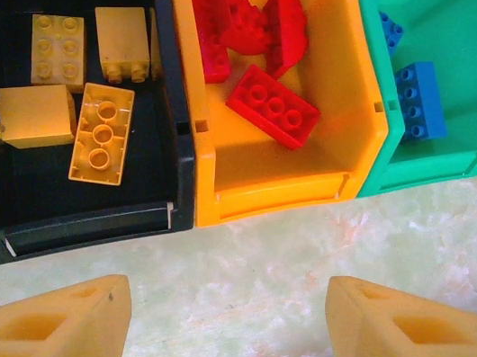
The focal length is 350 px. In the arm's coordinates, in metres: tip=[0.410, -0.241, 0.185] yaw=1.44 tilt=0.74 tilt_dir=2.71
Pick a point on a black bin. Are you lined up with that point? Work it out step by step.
Black bin: pixel (11, 199)
Spot straight below the gripper: (168, 243)
Offset right in the picture ≈ -0.101 m
Offset up in the picture ≈ 0.027 m
Picture right, in the arm's axes = (cos(yaw), sin(yaw)) = (cos(1.44), sin(1.44)) = (0.130, 0.991)
Picture up, in the arm's axes = (-sin(yaw), cos(yaw)) = (-0.991, 0.130)
Move = offset right × picture right + offset up × picture up = -0.101 × (0.130, 0.991) + 0.027 × (-0.991, 0.130) = (-0.040, -0.097) m
New position = tip + move = (0.410, -0.241) + (-0.040, -0.097) = (0.370, -0.338) m
Length of the move = √((-0.040)² + (-0.097)²) = 0.105 m
Lined up (within 0.02 m)? 0.105 ≥ 0.02, so no
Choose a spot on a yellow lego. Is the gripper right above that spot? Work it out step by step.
Yellow lego: pixel (121, 26)
Spot straight below the gripper: (168, 243)
Offset right in the picture ≈ -0.042 m
Offset up in the picture ≈ 0.141 m
Picture right, in the arm's axes = (cos(yaw), sin(yaw)) = (cos(1.44), sin(1.44)) = (0.130, 0.991)
Picture up, in the arm's axes = (-sin(yaw), cos(yaw)) = (-0.991, 0.130)
Move = offset right × picture right + offset up × picture up = -0.042 × (0.130, 0.991) + 0.141 × (-0.991, 0.130) = (-0.145, -0.023) m
New position = tip + move = (0.410, -0.241) + (-0.145, -0.023) = (0.265, -0.264) m
Length of the move = √((-0.145)² + (-0.023)²) = 0.147 m
Lined up (within 0.02 m)? 0.147 ≥ 0.02, so no
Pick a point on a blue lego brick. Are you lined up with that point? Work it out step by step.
Blue lego brick: pixel (417, 84)
Spot straight below the gripper: (168, 243)
Offset right in the picture ≈ 0.191 m
Offset up in the picture ≈ 0.128 m
Picture right, in the arm's axes = (cos(yaw), sin(yaw)) = (cos(1.44), sin(1.44)) = (0.130, 0.991)
Picture up, in the arm's axes = (-sin(yaw), cos(yaw)) = (-0.991, 0.130)
Move = offset right × picture right + offset up × picture up = 0.191 × (0.130, 0.991) + 0.128 × (-0.991, 0.130) = (-0.102, 0.206) m
New position = tip + move = (0.410, -0.241) + (-0.102, 0.206) = (0.308, -0.035) m
Length of the move = √((-0.102)² + 0.206²) = 0.230 m
Lined up (within 0.02 m)? 0.230 ≥ 0.02, so no
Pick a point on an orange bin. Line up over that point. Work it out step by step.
Orange bin: pixel (240, 152)
Spot straight below the gripper: (168, 243)
Offset right in the picture ≈ 0.052 m
Offset up in the picture ≈ 0.068 m
Picture right, in the arm's axes = (cos(yaw), sin(yaw)) = (cos(1.44), sin(1.44)) = (0.130, 0.991)
Picture up, in the arm's axes = (-sin(yaw), cos(yaw)) = (-0.991, 0.130)
Move = offset right × picture right + offset up × picture up = 0.052 × (0.130, 0.991) + 0.068 × (-0.991, 0.130) = (-0.061, 0.060) m
New position = tip + move = (0.410, -0.241) + (-0.061, 0.060) = (0.349, -0.181) m
Length of the move = √((-0.061)² + 0.060²) = 0.086 m
Lined up before the move (within 0.02 m)? 0.086 ≥ 0.02, so no
